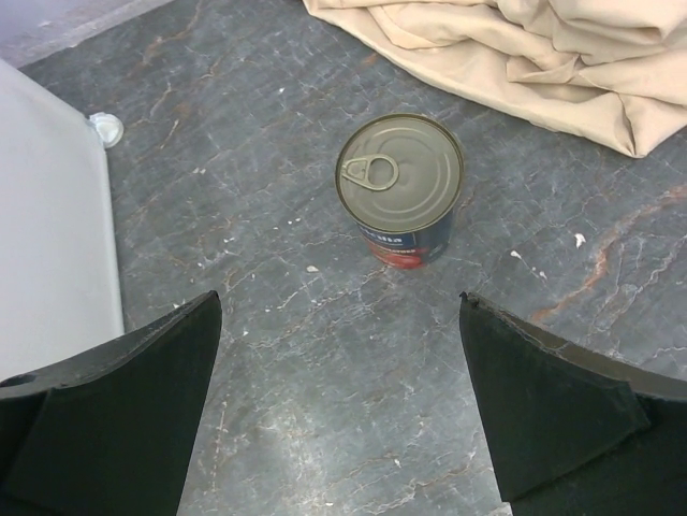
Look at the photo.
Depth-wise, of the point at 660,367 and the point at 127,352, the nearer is the point at 127,352.
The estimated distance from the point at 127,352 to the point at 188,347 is 2.7 cm.
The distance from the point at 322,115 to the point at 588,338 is 28.3 cm.
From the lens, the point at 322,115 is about 38.1 cm away.
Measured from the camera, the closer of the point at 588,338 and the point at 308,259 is the point at 588,338.
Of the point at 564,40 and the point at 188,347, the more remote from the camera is the point at 564,40.
